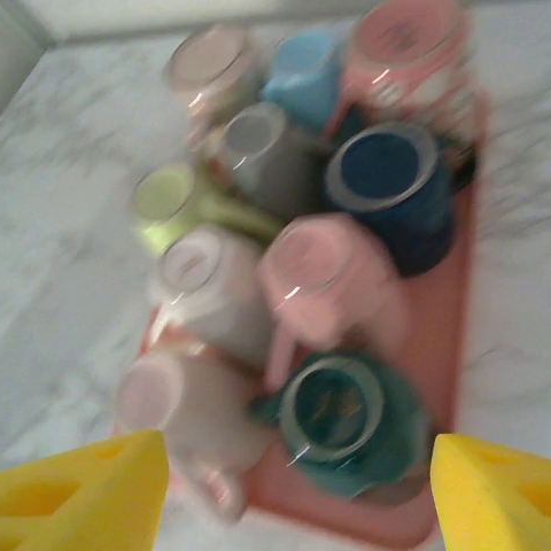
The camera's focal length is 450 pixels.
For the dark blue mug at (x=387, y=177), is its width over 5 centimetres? yes
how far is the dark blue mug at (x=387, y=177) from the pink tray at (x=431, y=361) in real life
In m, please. About 0.131 metres.
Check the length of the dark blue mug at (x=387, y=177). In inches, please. It's 4.1 inches long.
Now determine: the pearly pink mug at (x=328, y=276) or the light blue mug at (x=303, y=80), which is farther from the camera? The farther one is the light blue mug.
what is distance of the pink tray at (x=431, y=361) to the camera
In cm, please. Approximately 31.7 centimetres.
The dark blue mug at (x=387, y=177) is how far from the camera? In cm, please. I'd say 29.5 centimetres.
